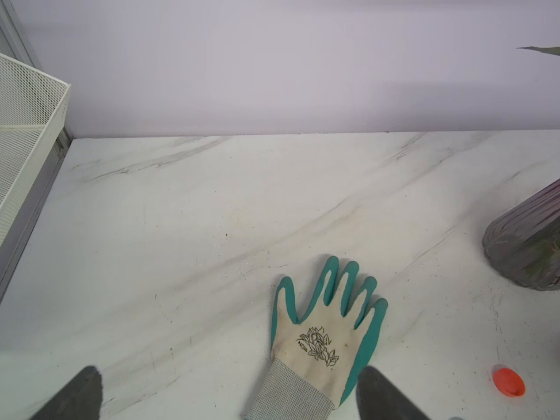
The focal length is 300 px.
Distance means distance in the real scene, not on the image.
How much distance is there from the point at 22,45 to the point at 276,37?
1.335 feet

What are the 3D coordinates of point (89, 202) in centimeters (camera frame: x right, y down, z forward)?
(-31.0, -1.1, 44.3)

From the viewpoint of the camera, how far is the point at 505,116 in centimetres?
66.0

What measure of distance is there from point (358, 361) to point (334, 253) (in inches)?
5.42

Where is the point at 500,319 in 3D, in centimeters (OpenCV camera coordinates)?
(26.8, 12.7, 41.5)

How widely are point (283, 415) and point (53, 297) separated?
12.39 inches

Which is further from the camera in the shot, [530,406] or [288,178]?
[288,178]

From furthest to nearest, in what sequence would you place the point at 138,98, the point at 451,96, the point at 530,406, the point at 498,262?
1. the point at 451,96
2. the point at 138,98
3. the point at 498,262
4. the point at 530,406

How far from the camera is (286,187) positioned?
1.670 feet

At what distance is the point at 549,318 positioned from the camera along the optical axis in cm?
42.6

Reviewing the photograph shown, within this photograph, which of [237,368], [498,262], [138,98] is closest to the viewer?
[237,368]

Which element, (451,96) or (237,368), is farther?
(451,96)

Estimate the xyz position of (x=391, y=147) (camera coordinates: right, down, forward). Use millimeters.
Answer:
(201, -108, 598)

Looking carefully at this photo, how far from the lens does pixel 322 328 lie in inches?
14.37

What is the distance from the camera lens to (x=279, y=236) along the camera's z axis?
0.448 metres

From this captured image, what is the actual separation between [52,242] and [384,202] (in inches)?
20.29

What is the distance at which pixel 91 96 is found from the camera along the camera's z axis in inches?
19.80

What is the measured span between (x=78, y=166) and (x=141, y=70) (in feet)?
0.641

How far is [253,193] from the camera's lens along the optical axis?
494 mm

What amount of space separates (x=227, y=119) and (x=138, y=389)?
1.463ft

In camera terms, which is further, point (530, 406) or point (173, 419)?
point (530, 406)

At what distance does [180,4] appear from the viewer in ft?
1.411

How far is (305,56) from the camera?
0.518m
